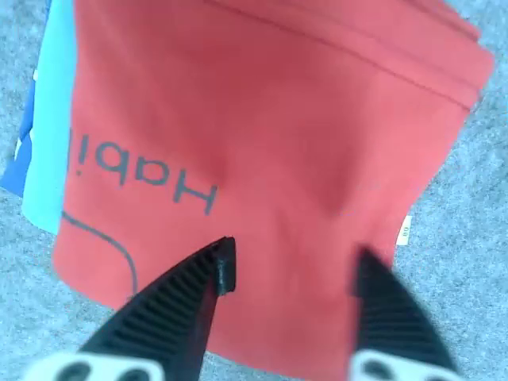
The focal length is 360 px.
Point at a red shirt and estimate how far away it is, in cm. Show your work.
Pixel: (262, 143)
Opposite edges: (36, 105), (414, 201)
Apparent size = sqrt((414 - 36)^2 + (201 - 105)^2) = 390 px
Real size ≈ 18.0 cm
Distance = focal length * real size / apparent size = 360 * 18.0 / 390 = 16.6 cm
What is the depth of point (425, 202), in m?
0.191
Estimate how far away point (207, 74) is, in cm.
14.9
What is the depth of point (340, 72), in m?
0.148
